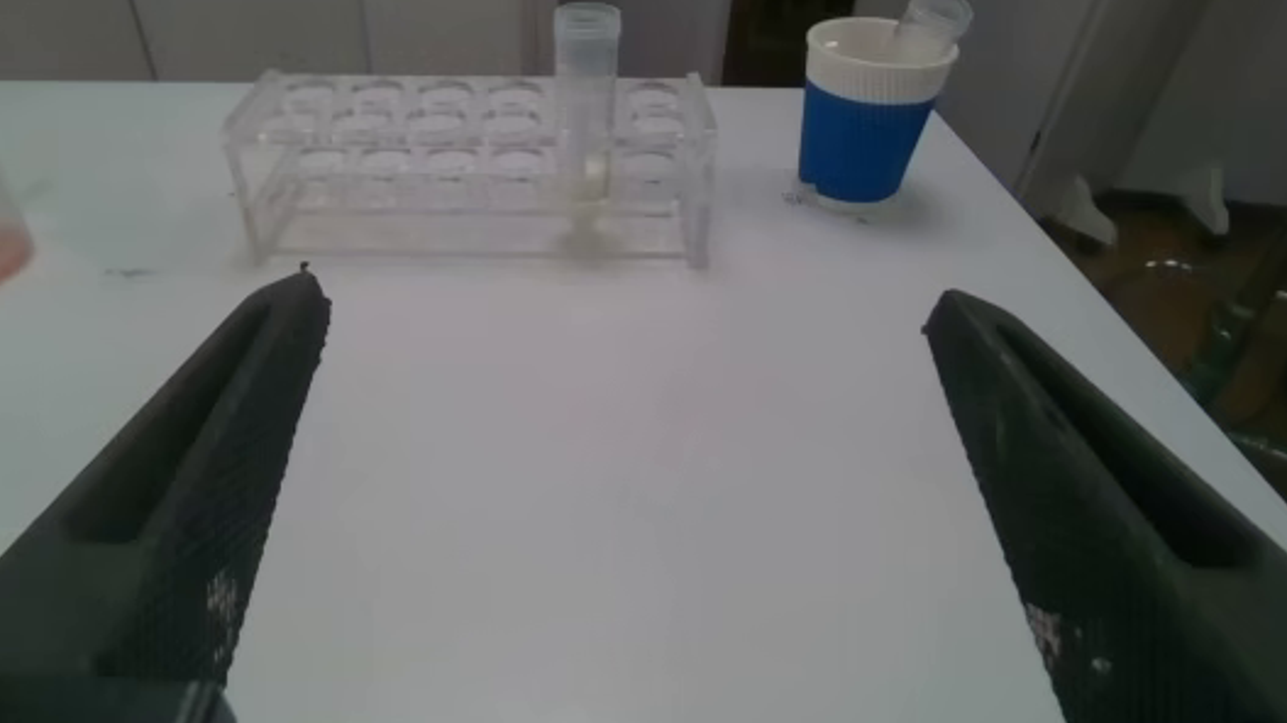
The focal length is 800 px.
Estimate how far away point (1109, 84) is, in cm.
151.7
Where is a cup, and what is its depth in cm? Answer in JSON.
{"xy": [873, 76], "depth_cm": 40.1}
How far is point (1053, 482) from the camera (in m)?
0.089
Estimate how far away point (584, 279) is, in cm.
40.3
